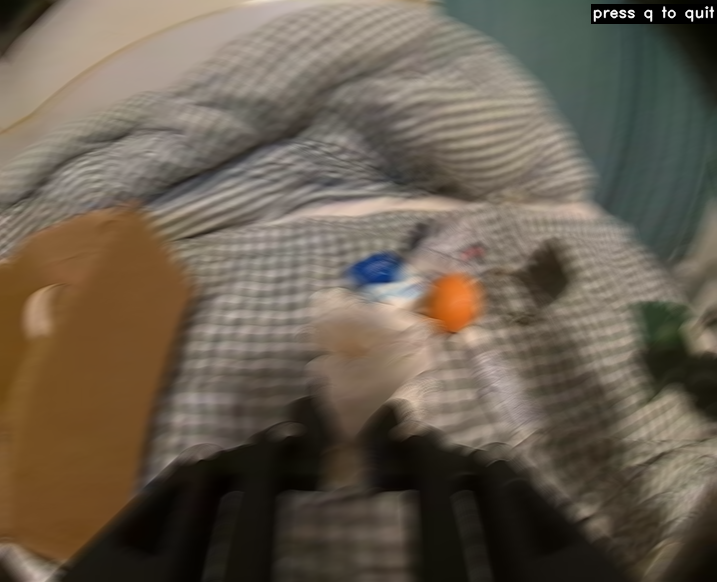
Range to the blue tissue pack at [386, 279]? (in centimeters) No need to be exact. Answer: It's roughly 28cm from the lens.
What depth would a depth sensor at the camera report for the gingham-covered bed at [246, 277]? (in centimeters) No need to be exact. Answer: Looks like 31cm.
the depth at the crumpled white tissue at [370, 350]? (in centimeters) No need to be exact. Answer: 9cm, roughly.
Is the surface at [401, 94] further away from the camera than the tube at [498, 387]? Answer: Yep
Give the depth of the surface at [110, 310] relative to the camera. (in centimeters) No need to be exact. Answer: Depth: 14cm.
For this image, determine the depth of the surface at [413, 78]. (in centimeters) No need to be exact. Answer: About 31cm from the camera.
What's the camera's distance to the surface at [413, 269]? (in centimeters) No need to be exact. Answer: Roughly 29cm.
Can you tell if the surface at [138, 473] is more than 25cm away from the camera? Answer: Nope
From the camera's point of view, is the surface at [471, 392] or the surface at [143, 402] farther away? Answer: Looks like the surface at [471, 392].
